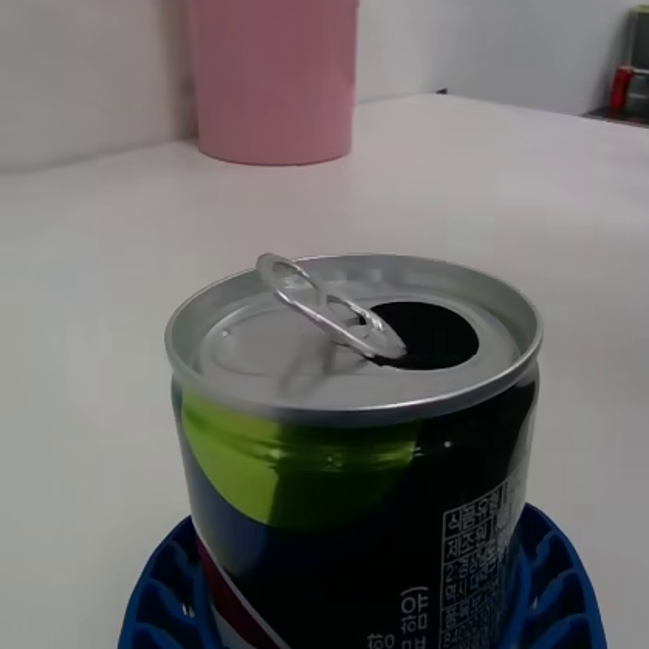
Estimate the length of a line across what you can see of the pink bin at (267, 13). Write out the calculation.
Real size: about 15.0 cm
Edges: (185, 12), (357, 21)
Size in pixels = sqrt((357 - 185)^2 + (21 - 12)^2) = 172 px
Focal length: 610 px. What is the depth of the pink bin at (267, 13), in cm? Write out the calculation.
Distance from the camera = focal length * real size / size in pixels = 610 * 15.0 / 172 = 53.2 cm
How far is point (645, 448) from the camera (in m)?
0.24
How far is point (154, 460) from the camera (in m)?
0.22
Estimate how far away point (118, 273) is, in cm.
35.6
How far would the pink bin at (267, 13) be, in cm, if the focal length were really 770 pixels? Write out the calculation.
Distance from the camera = focal length * real size / size in pixels = 770 * 15.0 / 172 = 67.2 cm
